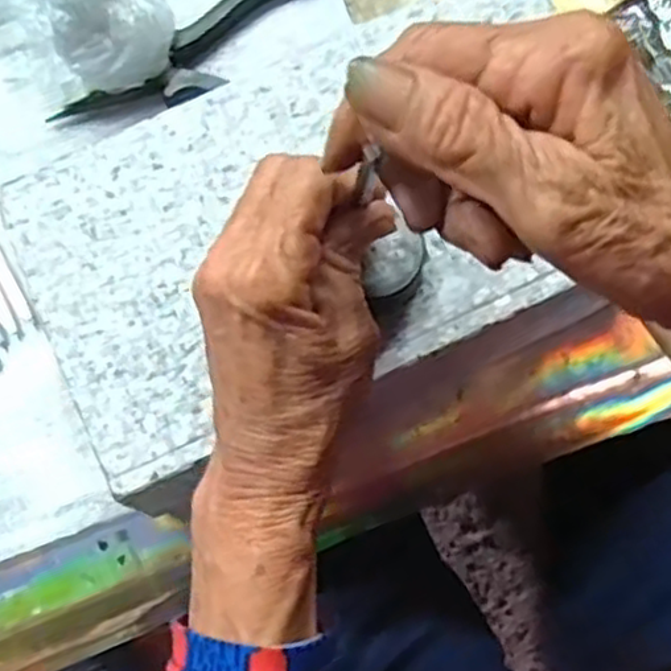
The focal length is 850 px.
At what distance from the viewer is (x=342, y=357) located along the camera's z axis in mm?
270

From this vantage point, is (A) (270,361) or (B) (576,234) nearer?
(B) (576,234)

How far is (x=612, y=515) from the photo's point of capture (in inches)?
18.69

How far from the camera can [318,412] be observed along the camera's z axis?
10.60 inches

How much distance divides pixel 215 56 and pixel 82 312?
0.186 m

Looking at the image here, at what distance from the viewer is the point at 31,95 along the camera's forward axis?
45.5 centimetres

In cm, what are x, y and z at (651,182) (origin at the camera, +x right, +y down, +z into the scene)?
(7.5, -3.6, 20.4)

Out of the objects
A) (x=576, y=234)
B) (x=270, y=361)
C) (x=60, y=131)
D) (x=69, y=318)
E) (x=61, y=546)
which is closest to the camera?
(x=576, y=234)

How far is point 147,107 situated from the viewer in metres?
0.450

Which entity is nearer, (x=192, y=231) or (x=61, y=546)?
(x=192, y=231)

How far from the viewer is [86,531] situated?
0.392 metres

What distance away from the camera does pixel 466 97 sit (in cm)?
20.7

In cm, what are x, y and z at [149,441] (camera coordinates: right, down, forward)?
(-7.0, 4.0, 32.2)

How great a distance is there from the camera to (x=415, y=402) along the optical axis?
40.7cm

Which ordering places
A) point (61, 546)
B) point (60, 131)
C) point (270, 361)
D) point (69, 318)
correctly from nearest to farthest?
point (270, 361)
point (69, 318)
point (61, 546)
point (60, 131)

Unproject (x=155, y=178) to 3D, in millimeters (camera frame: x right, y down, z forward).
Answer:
(-73, -63, 353)

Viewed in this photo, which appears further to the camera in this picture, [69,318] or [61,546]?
[61,546]

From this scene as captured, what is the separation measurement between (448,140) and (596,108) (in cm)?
3.5

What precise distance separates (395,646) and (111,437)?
199 mm

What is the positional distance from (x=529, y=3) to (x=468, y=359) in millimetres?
155

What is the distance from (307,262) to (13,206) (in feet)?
0.509

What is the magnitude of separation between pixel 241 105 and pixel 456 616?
0.293 meters

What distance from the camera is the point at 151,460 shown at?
1.052ft
